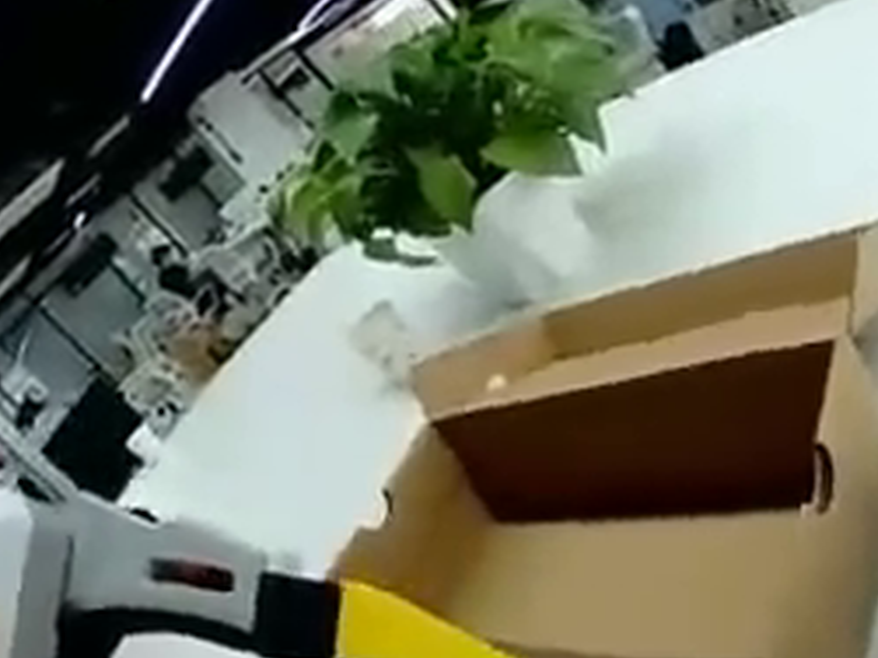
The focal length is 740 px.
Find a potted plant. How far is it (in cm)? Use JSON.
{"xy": [491, 92], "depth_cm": 66.6}
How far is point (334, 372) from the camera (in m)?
1.09
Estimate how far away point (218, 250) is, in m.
6.05
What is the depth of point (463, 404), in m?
0.49
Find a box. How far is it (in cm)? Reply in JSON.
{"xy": [645, 488], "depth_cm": 41.8}
